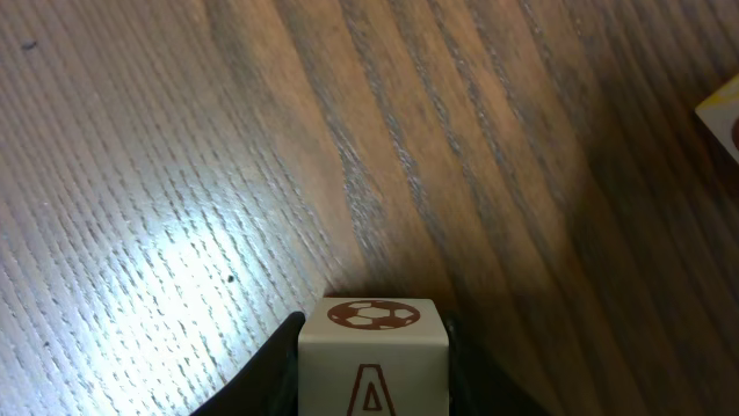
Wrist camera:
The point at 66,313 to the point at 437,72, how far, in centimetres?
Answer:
Approx. 13 centimetres
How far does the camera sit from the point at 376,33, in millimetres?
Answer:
Approx. 103 millimetres
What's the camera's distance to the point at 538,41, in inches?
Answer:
Approx. 4 inches
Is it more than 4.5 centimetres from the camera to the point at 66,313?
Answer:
Yep
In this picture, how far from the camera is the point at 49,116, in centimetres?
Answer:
Approx. 11 centimetres
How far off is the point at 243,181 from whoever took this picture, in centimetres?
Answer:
Approx. 11 centimetres
